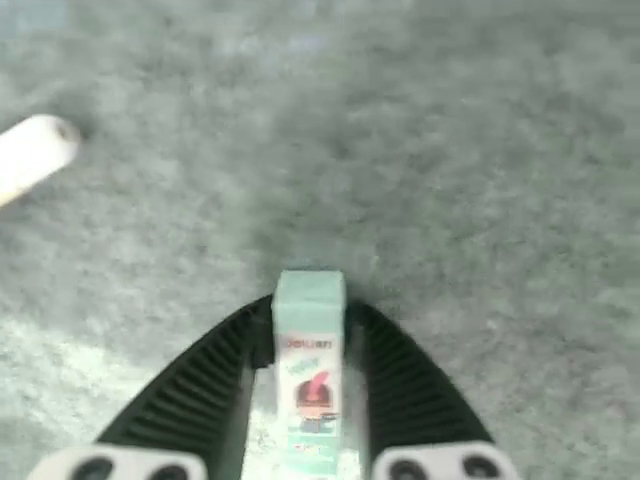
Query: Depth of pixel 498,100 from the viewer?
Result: Roughly 0.094 metres
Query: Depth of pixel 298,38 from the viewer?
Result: Roughly 0.089 metres
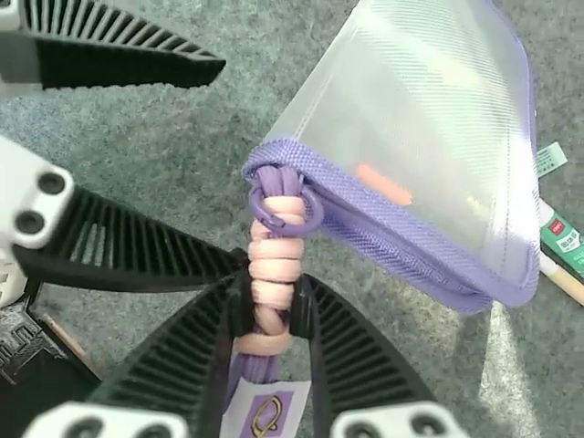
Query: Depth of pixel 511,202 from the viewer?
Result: Roughly 0.192 metres
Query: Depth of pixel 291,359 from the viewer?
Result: Roughly 0.271 metres
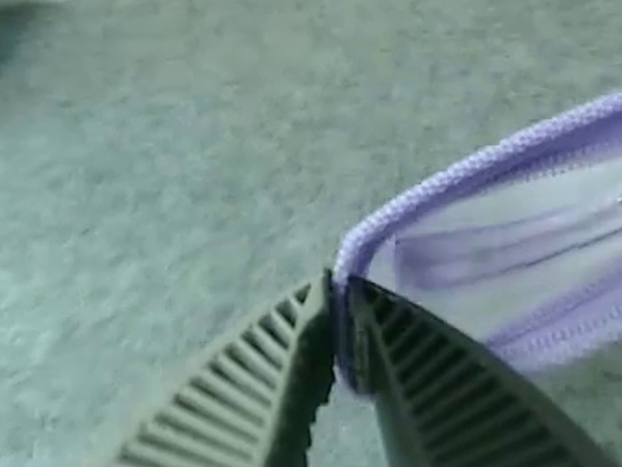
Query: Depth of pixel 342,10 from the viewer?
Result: Roughly 0.470 metres
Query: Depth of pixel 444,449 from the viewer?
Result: Roughly 0.088 metres
